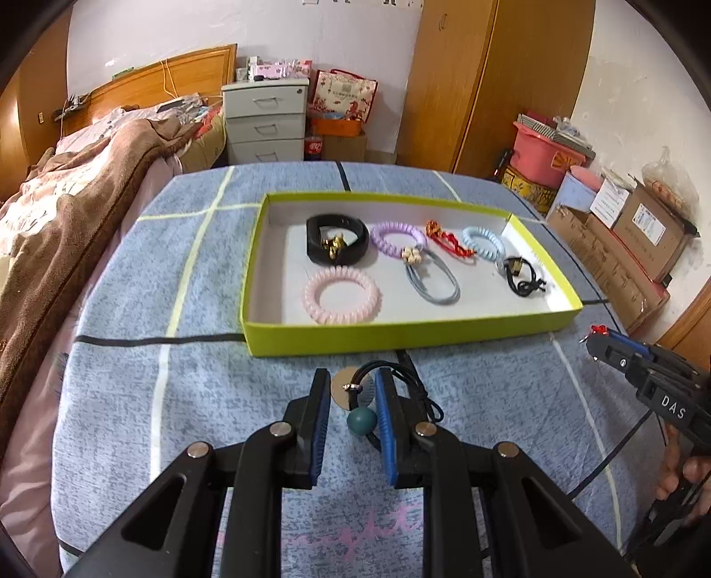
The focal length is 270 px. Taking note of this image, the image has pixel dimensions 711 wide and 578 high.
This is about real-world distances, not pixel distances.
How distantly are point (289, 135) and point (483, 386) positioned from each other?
4.295ft

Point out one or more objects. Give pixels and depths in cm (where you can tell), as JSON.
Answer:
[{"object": "purple coil", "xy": [398, 236], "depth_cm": 25.2}, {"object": "black band", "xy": [338, 240]}, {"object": "light blue coil", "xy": [485, 242], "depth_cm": 27.0}, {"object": "teal bead", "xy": [362, 423], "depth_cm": 11.2}, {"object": "green-walled tray", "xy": [400, 331], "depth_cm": 15.3}, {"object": "brown blanket", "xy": [67, 200]}]

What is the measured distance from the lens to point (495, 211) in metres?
0.269

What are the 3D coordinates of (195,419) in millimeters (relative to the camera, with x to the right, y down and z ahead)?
(-87, 63, 125)

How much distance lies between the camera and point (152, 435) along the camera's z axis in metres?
0.111

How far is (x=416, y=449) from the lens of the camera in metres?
0.072

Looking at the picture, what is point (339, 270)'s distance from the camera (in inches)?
7.95

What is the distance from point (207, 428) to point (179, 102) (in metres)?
1.578

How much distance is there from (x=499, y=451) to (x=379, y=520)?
0.271 ft

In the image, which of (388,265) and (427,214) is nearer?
(388,265)

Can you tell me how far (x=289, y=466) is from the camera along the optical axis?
6.5 cm

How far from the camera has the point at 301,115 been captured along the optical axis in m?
1.011

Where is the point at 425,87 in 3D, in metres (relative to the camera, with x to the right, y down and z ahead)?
(0.380, -1.131, 1.045)

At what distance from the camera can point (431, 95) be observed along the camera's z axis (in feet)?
3.284

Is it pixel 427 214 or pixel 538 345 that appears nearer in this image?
pixel 538 345

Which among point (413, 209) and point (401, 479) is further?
point (413, 209)

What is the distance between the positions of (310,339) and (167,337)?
103 millimetres

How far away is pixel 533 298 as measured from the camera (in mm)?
226
